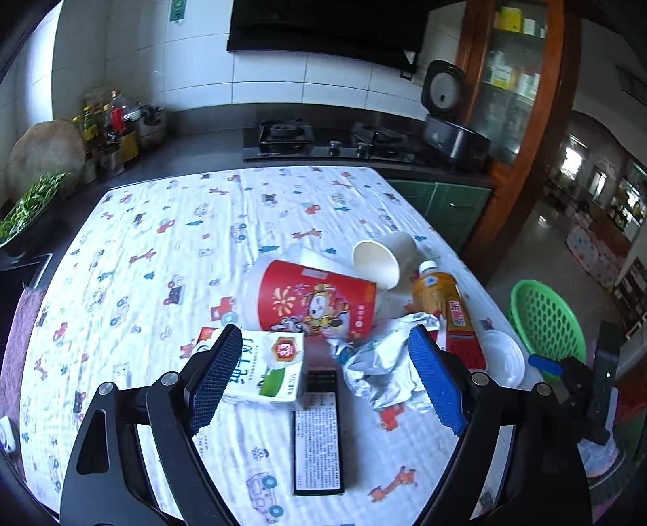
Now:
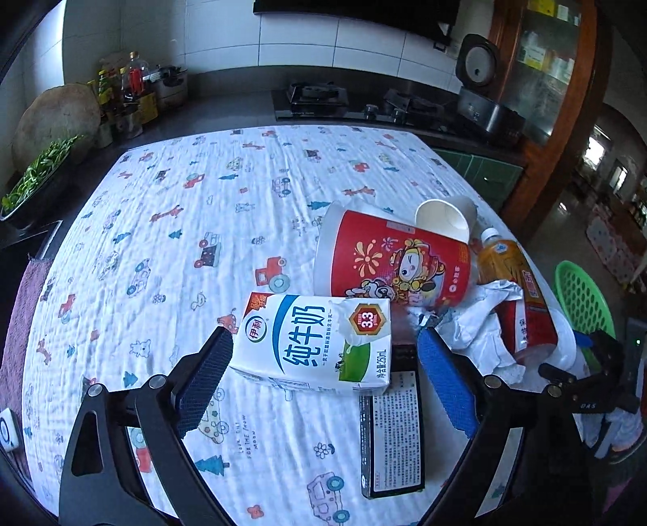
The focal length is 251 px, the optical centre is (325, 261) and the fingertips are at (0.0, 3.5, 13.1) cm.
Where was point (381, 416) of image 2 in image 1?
[302, 427]
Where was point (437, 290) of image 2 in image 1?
[345, 325]
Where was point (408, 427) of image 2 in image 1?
[327, 439]
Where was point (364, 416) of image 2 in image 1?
[291, 427]
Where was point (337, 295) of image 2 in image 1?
[263, 330]
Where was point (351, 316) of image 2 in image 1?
[272, 346]
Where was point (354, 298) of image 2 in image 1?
[276, 332]
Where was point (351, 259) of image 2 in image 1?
[270, 302]
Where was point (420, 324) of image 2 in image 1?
[336, 354]
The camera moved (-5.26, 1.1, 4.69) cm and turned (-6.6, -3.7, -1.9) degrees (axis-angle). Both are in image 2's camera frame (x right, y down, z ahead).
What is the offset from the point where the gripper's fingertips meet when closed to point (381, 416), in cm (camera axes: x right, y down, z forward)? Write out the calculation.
Match in image 1: (302, 427)
Lens distortion: too large to triangulate
Depth ≈ 15.3 cm
Right of the camera ≈ 4.0 cm
Down from the camera ≈ 11.2 cm
From the fingertips = (right, down, depth) - fingertips = (4.0, 11.2, 15.3) - (0.0, 3.5, 13.1) = (4.0, 7.7, 2.2) cm
Is that point where the fingertips would close? no
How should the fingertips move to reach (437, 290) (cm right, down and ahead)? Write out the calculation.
Match in image 1: (345, 325)
Lens distortion: too large to triangulate
Depth ≈ 17.1 cm
Right of the camera ≈ 8.3 cm
Down from the camera ≈ 2.1 cm
From the fingertips = (right, down, depth) - fingertips = (8.3, 2.1, 17.1) - (0.0, 3.5, 13.1) = (8.3, -1.4, 4.0) cm
Is that point where the fingertips would close? no
